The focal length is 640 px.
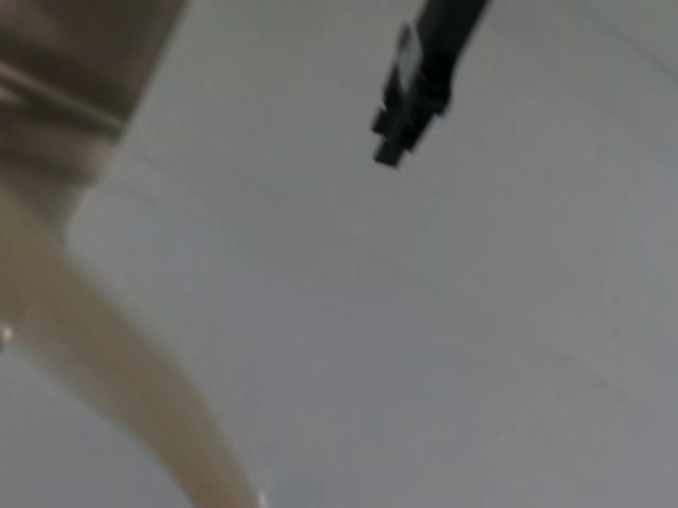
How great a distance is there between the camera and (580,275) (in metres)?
0.503

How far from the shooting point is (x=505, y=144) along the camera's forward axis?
49.3 centimetres

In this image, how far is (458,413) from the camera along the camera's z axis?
0.463 metres

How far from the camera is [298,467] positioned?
436mm

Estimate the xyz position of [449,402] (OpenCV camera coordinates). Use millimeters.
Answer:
(74, 106, 463)

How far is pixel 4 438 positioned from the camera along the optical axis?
37.1 centimetres

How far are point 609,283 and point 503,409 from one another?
0.135 m

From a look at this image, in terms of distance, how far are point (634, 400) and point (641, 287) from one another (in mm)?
89

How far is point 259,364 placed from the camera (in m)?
0.442

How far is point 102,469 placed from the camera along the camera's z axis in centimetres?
38.8

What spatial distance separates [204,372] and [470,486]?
208 millimetres

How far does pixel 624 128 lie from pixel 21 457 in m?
0.485

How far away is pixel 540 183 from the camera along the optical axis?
19.64 inches

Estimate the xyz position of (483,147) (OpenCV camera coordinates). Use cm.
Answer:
(10.4, -8.2, 48.8)

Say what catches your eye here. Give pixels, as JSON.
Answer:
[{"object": "falling rice", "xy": [107, 370]}, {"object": "cup", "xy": [74, 64]}]
